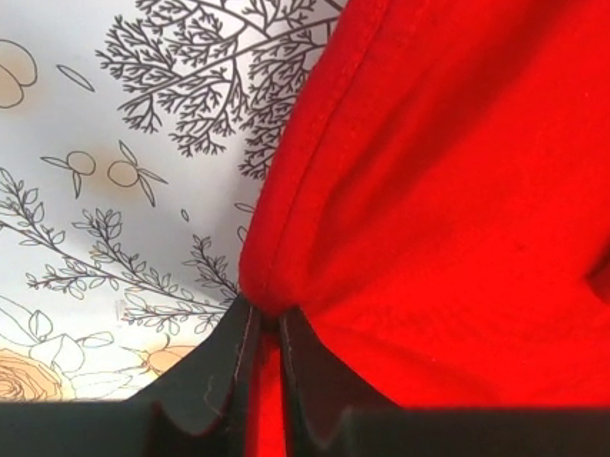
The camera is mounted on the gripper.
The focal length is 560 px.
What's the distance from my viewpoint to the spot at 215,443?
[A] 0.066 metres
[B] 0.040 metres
[A] 0.066 metres
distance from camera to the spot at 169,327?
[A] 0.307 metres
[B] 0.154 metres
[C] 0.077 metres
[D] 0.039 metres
[B] 0.154 metres
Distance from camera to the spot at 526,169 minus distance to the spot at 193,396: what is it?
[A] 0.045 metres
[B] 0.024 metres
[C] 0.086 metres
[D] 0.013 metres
[A] 0.045 metres
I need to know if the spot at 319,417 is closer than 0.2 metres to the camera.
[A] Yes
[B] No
[A] Yes
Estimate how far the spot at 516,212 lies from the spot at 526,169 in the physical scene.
0.012 metres
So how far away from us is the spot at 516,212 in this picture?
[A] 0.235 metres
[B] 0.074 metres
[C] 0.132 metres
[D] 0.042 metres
[C] 0.132 metres
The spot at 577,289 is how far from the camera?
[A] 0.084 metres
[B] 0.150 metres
[B] 0.150 metres
